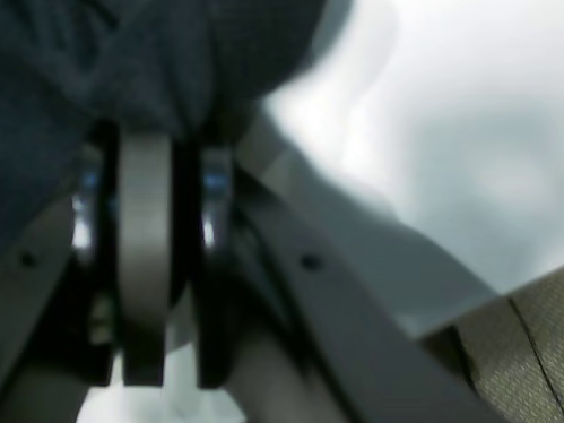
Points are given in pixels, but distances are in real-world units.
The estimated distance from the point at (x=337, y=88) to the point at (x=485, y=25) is 3.1cm.
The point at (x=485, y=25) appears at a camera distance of 13.3cm.
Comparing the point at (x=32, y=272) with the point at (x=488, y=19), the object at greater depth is the point at (x=488, y=19).
